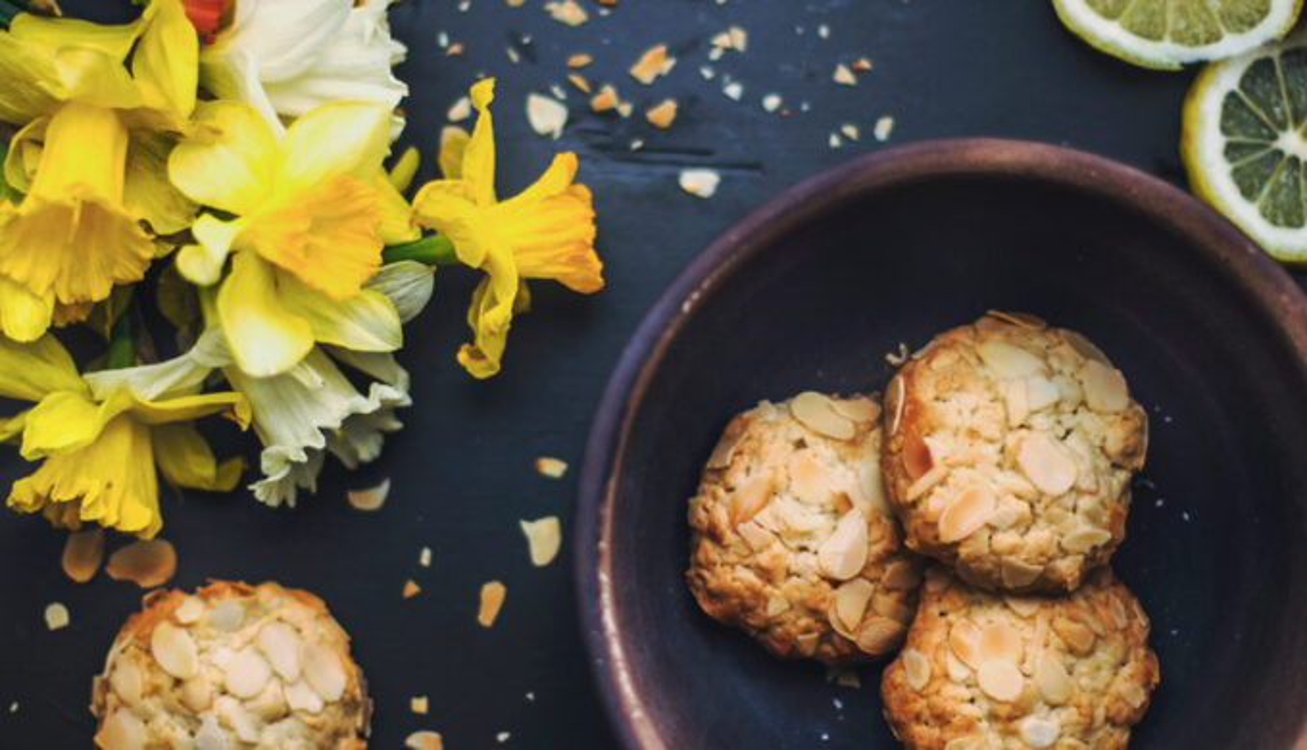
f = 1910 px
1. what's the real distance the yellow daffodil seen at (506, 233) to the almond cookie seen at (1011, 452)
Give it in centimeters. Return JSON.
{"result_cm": 12.8}
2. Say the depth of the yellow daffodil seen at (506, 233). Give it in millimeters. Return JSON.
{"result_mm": 450}
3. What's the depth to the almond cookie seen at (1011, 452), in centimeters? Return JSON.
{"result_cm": 43.5}
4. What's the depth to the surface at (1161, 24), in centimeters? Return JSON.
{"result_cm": 46.8}
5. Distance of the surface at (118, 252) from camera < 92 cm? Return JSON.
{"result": true}
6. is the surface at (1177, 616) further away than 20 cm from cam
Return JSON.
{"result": true}
